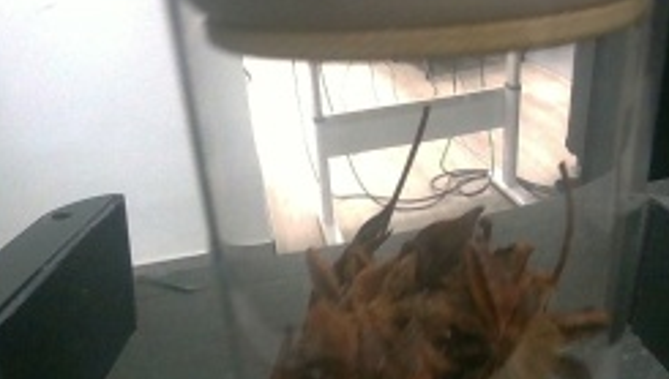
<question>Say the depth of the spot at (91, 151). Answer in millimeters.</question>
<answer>The camera is 1417 millimeters from the spot at (91, 151).</answer>
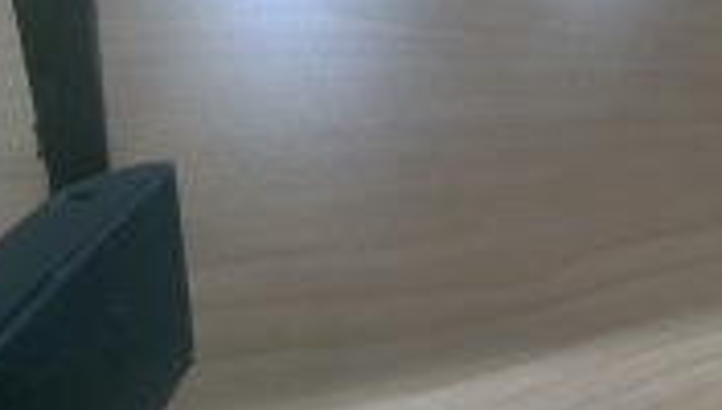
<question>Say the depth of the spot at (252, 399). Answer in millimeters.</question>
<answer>The camera is 139 millimeters from the spot at (252, 399).</answer>
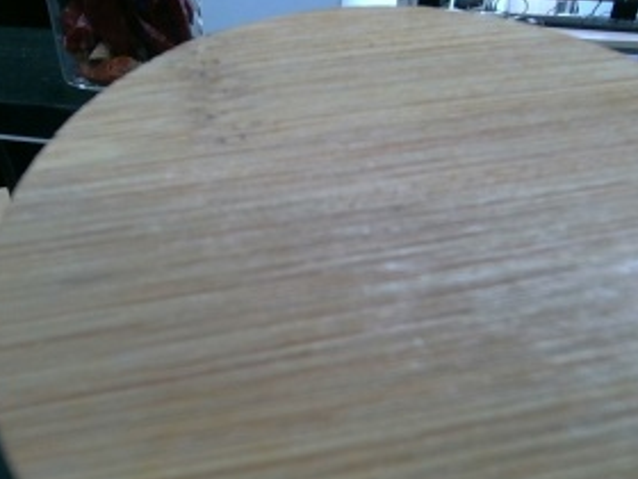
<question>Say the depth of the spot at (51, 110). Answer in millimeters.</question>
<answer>The camera is 160 millimeters from the spot at (51, 110).</answer>
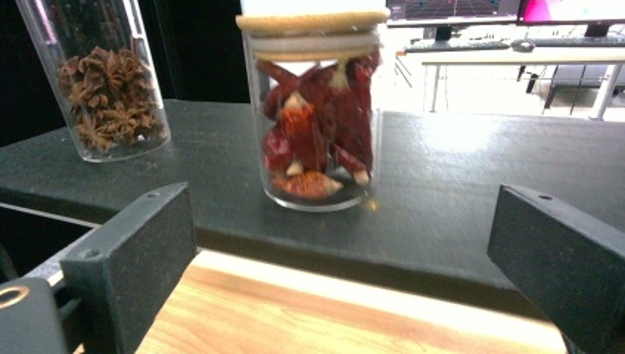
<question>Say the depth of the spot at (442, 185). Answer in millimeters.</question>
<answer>The camera is 172 millimeters from the spot at (442, 185).</answer>
